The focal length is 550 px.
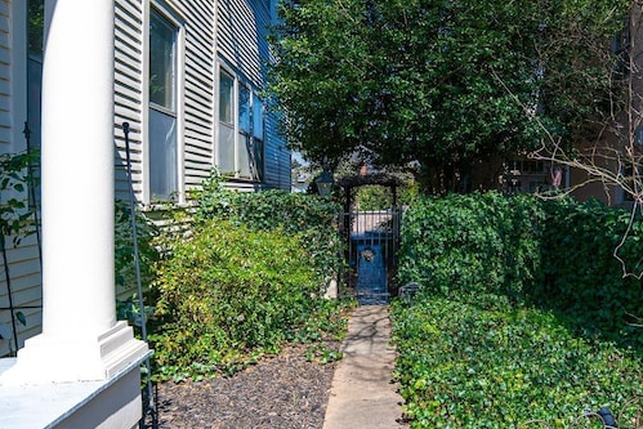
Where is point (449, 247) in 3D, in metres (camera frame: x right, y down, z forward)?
(1.78, 0.47, 7.84)

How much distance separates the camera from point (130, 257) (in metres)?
4.37

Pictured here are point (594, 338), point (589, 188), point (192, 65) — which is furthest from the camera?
point (589, 188)

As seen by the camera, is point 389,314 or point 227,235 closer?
point 227,235

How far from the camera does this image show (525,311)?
7.51 m

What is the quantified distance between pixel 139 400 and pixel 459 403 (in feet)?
8.30

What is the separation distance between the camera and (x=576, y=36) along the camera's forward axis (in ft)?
27.8

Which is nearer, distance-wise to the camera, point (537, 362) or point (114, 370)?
point (114, 370)

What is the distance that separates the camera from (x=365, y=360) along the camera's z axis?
19.1ft

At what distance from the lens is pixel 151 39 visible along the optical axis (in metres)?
6.36

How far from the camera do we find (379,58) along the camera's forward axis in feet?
29.2

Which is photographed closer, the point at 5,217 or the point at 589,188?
the point at 5,217

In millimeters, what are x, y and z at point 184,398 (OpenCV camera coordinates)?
(-1159, 1559, 4619)

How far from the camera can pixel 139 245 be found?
5.25 m

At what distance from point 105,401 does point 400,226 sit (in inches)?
278

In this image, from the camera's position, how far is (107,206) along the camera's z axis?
2.47m

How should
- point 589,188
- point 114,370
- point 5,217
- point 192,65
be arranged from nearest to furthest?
point 114,370 → point 5,217 → point 192,65 → point 589,188

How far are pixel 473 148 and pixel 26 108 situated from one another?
736cm

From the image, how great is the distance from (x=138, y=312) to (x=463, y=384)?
2.70 meters

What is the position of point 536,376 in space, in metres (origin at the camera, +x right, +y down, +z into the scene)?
(1.85, 1.40, 4.89)

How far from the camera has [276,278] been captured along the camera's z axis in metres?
6.12

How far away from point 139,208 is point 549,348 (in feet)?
14.7

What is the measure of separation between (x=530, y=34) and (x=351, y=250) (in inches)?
190
